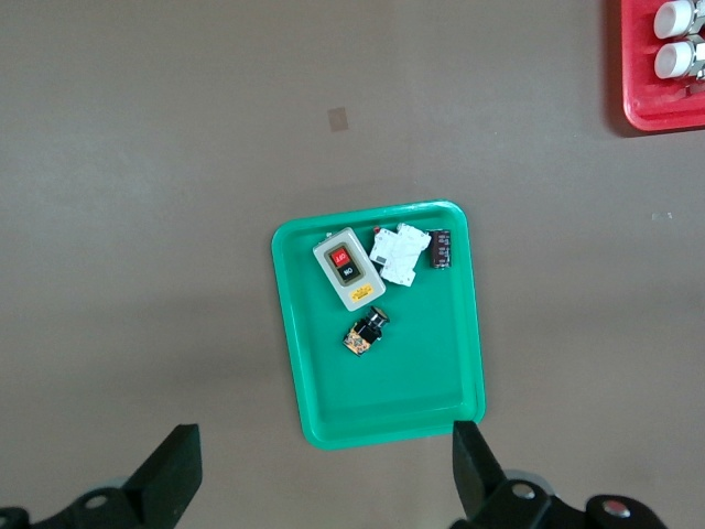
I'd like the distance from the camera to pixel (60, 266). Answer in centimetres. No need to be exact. 59 cm.
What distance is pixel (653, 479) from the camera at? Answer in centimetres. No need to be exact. 66 cm.
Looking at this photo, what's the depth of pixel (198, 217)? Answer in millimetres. 588 mm.
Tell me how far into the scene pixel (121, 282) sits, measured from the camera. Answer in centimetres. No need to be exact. 60 cm.
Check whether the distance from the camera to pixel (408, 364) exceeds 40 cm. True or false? True.
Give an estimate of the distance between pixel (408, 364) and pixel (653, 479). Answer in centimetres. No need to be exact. 43 cm.
